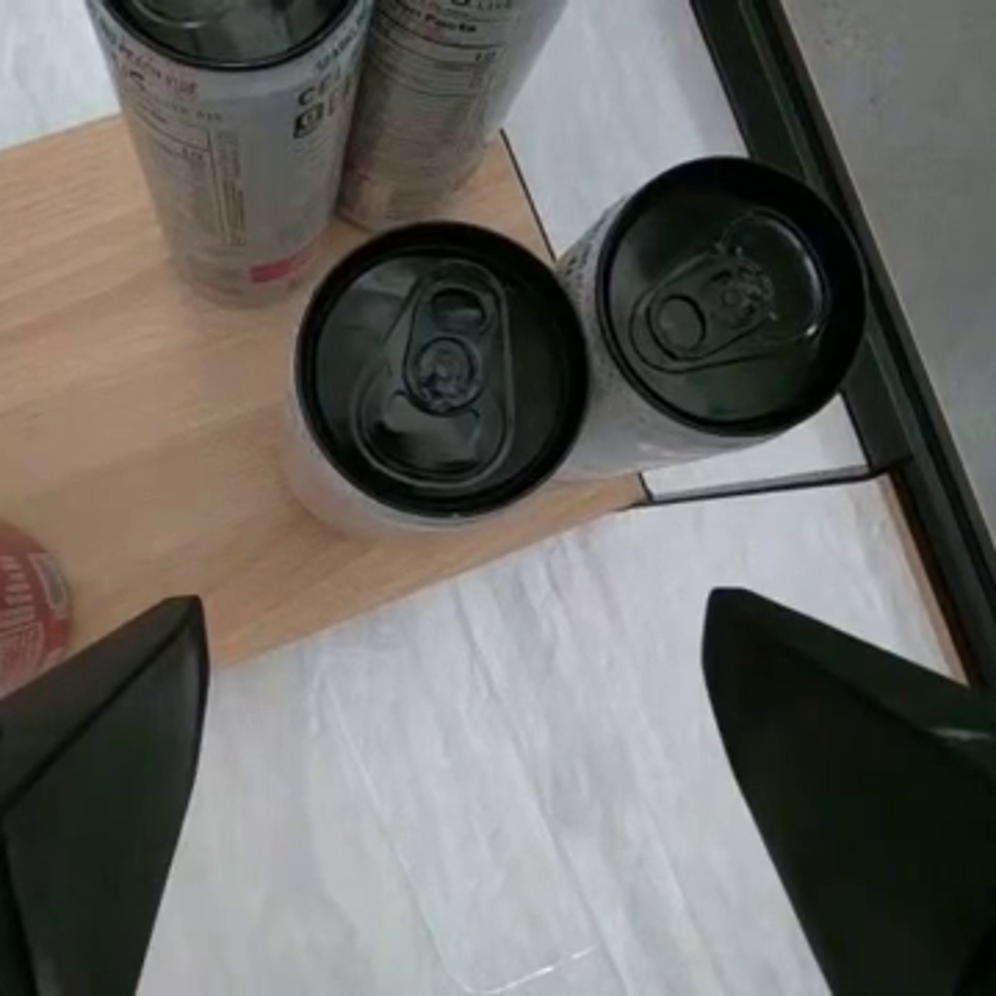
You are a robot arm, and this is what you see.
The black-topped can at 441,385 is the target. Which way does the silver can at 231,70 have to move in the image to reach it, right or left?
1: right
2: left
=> 1
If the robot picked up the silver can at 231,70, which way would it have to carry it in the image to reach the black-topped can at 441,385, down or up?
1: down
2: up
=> 1
